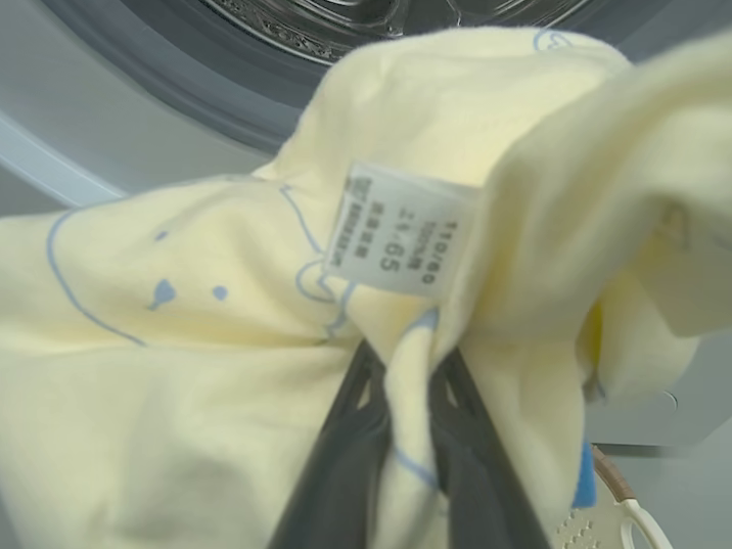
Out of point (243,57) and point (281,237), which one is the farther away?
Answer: point (243,57)
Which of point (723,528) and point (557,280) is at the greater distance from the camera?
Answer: point (723,528)
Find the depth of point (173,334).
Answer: 10.9 cm
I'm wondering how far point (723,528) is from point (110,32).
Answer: 55.9 cm
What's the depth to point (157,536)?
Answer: 9.8 cm
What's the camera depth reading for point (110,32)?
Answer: 21.5 cm
